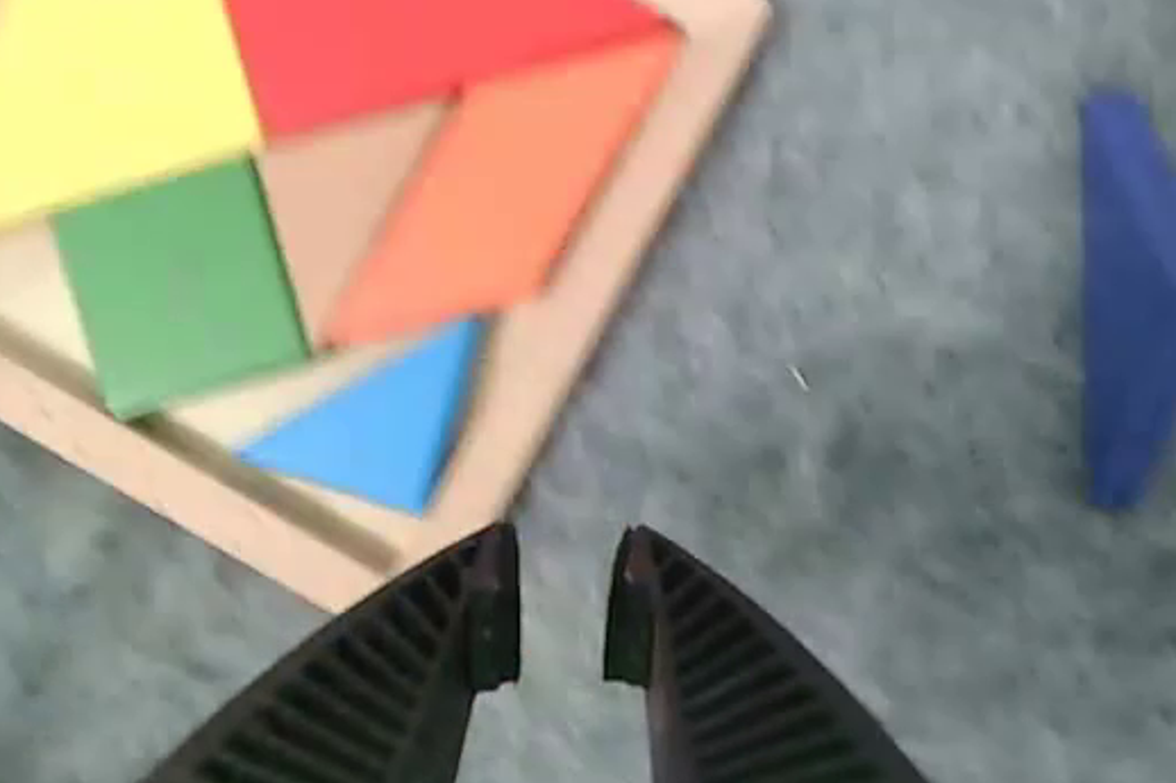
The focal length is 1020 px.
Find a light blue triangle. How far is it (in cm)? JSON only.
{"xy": [382, 430], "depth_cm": 17.2}
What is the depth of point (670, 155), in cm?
16.4
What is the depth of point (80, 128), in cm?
17.2
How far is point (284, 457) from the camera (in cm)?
17.4
